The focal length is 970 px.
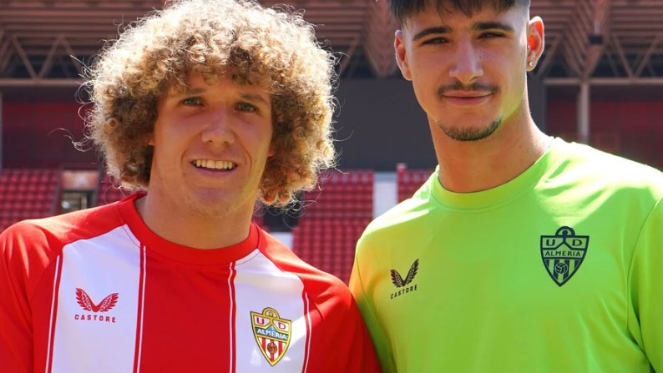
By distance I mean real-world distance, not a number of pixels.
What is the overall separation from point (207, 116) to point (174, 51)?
0.22 m

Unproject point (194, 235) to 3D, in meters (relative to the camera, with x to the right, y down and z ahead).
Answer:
(-0.38, 0.14, 2.68)

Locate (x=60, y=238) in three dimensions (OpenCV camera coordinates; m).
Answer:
(-0.70, 0.13, 2.54)

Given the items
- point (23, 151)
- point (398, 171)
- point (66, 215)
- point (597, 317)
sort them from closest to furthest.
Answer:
1. point (597, 317)
2. point (66, 215)
3. point (398, 171)
4. point (23, 151)

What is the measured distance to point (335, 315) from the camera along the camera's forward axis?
276 cm

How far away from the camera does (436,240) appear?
2.58m

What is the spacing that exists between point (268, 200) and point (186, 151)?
0.74 m

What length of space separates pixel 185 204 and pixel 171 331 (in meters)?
0.36

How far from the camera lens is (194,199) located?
264 cm

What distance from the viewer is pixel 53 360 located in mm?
2392

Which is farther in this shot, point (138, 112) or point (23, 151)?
point (23, 151)

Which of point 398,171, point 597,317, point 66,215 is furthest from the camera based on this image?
point 398,171

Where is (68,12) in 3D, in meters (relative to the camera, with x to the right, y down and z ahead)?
(-6.68, -4.41, 24.91)

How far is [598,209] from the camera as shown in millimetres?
2365

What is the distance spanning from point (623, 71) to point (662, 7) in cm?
341

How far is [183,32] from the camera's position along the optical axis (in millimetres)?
2783

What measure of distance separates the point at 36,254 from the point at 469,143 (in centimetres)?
115

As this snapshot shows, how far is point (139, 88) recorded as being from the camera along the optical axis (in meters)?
2.86

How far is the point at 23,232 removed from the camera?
2497mm

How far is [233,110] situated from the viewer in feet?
8.99

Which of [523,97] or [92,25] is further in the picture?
[92,25]

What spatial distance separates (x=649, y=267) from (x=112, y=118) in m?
1.65
